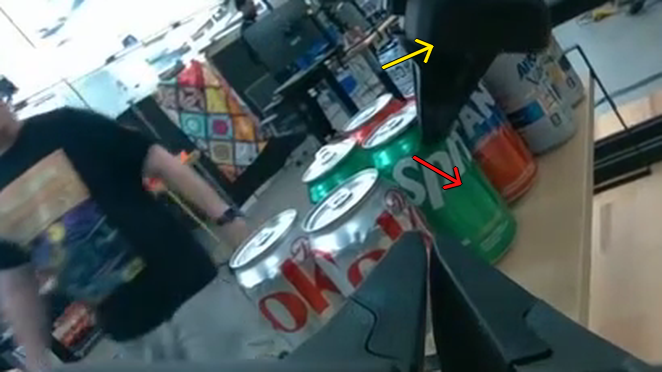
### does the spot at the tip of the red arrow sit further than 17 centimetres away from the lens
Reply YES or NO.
YES

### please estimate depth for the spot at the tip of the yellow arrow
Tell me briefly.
Roughly 22.1 centimetres.

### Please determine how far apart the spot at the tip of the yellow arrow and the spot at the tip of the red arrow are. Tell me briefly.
Estimated: 15.2 centimetres.

